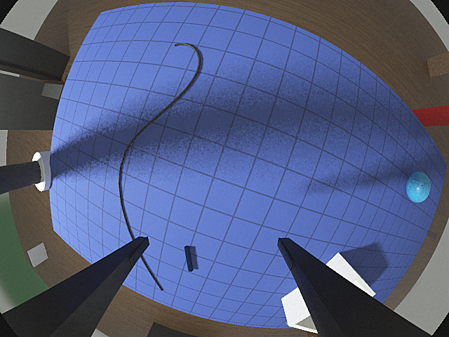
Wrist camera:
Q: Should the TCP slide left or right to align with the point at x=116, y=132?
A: left
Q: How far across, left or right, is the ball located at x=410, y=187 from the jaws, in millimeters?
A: right: 336 millimeters
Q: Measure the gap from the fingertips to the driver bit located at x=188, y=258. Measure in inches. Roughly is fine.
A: 5 inches
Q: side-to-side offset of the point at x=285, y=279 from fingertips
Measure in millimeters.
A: right: 107 millimeters
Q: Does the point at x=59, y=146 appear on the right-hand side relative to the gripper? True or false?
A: false
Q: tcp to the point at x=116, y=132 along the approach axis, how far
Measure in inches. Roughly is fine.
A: 4 inches
